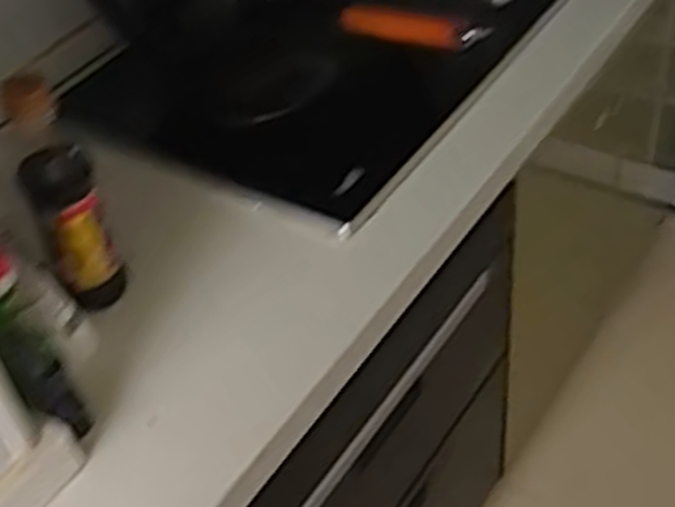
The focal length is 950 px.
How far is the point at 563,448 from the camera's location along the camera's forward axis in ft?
5.749

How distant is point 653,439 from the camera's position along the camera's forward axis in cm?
179.3

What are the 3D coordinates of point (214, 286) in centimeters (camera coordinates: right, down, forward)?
(-11.9, 3.2, 92.0)

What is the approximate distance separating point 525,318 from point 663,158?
0.506 m

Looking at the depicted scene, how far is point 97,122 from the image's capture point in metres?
1.169

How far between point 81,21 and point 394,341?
59.0cm

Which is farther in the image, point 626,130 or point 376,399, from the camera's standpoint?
point 626,130

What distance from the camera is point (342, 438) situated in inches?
38.32

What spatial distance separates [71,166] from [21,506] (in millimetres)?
283

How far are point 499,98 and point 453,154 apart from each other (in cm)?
11.8

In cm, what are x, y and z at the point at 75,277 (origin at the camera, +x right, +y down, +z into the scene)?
(-24.3, 2.2, 88.0)

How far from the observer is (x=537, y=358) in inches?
71.81

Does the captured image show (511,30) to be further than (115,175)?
Yes

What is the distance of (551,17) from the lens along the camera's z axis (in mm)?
1207

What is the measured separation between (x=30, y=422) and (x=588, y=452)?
1234 mm

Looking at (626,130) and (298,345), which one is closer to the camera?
(298,345)

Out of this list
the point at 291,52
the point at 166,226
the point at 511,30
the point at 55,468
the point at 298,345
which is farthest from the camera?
the point at 511,30

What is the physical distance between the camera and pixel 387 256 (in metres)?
0.916

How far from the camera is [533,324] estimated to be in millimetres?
1854

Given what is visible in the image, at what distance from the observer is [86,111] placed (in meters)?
1.169

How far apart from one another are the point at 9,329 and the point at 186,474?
0.180 metres

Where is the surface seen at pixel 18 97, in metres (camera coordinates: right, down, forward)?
(-0.258, -0.126, 0.769)

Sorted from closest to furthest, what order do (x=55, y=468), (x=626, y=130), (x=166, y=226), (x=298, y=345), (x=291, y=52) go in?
(x=55, y=468) → (x=298, y=345) → (x=166, y=226) → (x=291, y=52) → (x=626, y=130)
